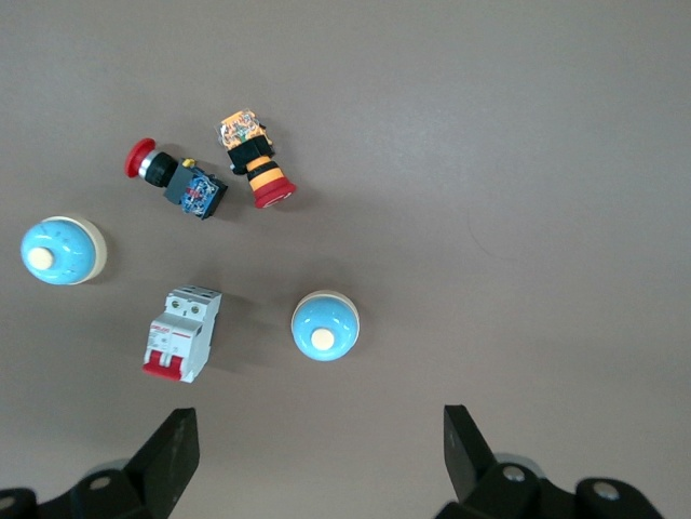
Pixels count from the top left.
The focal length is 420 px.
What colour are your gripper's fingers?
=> Your gripper's fingers are black.
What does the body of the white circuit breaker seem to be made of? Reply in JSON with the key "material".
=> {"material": "plastic"}
Camera-to-pixel (428, 237) range, in cm? Digits only.
=> 38.1
Of pixel (72, 238) and pixel (258, 374), which lies nearer to the camera?
=> pixel (72, 238)
So how far away from us is the breaker @ (180, 332) in this picture, in cm? Digits only.
=> 33.9
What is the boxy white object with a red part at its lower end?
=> It is a circuit breaker.
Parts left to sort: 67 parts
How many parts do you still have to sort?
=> 67 parts
